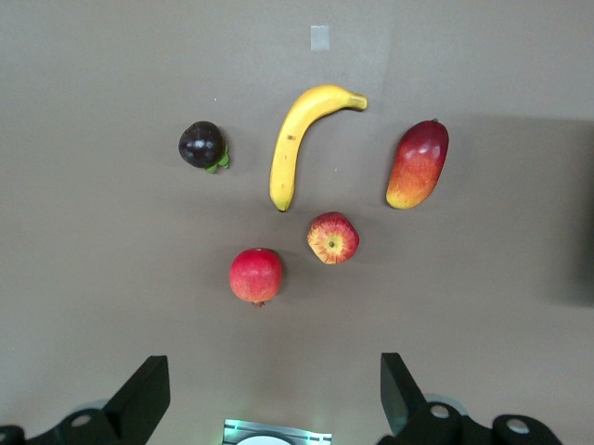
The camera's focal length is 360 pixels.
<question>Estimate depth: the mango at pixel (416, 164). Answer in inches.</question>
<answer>17.7 in.</answer>
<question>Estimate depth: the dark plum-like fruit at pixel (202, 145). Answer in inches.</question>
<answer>18.3 in.</answer>
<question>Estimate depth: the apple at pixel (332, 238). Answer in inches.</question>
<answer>18.9 in.</answer>
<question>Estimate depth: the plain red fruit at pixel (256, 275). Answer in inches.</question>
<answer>19.6 in.</answer>
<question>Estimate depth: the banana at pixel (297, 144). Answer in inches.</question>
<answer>18.7 in.</answer>
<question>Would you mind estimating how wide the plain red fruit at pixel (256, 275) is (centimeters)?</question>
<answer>7.5 cm.</answer>
